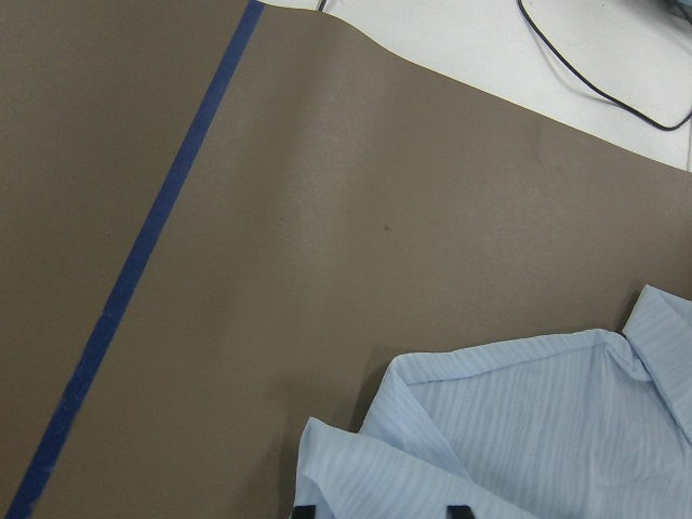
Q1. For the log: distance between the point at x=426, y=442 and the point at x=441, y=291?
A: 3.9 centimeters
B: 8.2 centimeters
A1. B

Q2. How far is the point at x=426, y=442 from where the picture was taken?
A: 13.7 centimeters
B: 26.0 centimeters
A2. B

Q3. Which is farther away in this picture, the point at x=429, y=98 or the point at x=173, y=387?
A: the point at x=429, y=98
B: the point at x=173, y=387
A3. A

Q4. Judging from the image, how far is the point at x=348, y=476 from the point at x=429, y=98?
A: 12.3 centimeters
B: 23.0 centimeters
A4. B

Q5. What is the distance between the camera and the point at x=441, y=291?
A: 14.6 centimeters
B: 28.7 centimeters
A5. B

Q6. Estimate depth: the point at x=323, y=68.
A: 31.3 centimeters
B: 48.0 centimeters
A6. A

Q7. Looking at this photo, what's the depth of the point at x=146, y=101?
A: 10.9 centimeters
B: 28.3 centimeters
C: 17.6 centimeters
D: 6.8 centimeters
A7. B

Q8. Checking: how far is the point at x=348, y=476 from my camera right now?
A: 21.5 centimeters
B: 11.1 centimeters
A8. A

